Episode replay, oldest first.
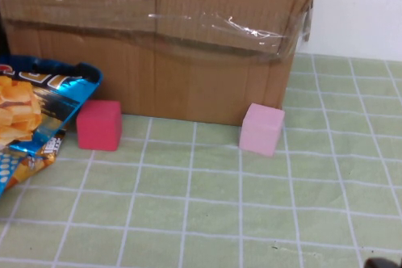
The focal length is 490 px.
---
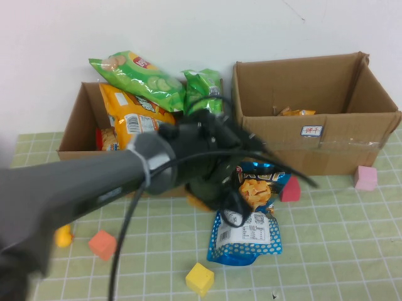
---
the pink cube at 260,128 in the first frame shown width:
4.0 cm.
